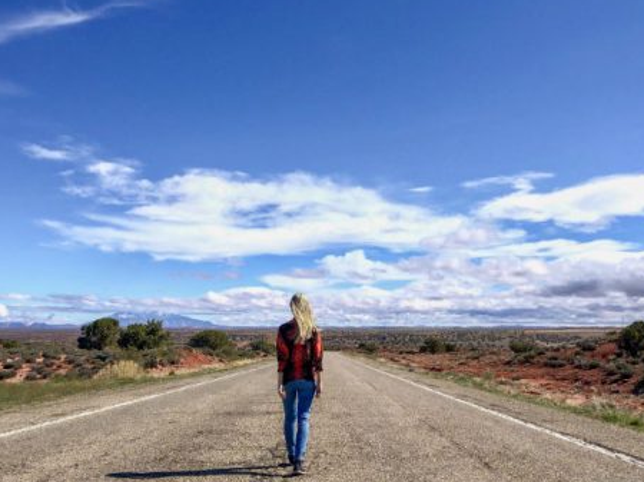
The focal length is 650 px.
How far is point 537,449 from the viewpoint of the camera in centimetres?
954

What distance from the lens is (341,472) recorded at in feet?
24.8

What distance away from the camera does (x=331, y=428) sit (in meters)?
11.4

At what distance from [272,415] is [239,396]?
4.74 metres

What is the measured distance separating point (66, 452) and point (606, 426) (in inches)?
412

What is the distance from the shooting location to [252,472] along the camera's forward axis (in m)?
7.52

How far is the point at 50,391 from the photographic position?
2165cm

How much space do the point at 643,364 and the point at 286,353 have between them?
142 feet

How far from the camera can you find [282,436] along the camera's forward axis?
10287 mm

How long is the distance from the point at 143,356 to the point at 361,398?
111ft

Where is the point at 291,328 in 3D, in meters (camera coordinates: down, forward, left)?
(1.05, 7.74, 0.37)

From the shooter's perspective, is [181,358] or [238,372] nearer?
[238,372]

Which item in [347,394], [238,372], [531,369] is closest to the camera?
[347,394]

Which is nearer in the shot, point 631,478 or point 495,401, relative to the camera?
point 631,478

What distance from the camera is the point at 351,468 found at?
781cm

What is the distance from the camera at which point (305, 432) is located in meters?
7.65

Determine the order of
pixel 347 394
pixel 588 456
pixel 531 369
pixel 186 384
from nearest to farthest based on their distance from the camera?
pixel 588 456 < pixel 347 394 < pixel 186 384 < pixel 531 369

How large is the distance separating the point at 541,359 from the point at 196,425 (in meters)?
49.2

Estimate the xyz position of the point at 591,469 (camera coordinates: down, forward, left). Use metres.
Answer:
(2.81, 8.08, -3.30)

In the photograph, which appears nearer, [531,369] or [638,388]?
[638,388]

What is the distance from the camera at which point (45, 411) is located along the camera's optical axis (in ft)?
48.1

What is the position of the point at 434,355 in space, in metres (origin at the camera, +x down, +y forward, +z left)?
(14.04, 79.93, -13.65)

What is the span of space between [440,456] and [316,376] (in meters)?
2.24
